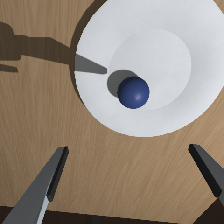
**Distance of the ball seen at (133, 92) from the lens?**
18.4 centimeters

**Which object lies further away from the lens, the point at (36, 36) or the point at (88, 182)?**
The point at (88, 182)

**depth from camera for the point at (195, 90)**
21.8 centimeters

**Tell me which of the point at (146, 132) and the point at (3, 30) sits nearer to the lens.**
The point at (3, 30)

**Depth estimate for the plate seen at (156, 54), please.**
19.9 centimeters

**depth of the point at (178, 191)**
36.3 centimeters

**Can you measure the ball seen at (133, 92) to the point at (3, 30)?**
17.4 centimeters

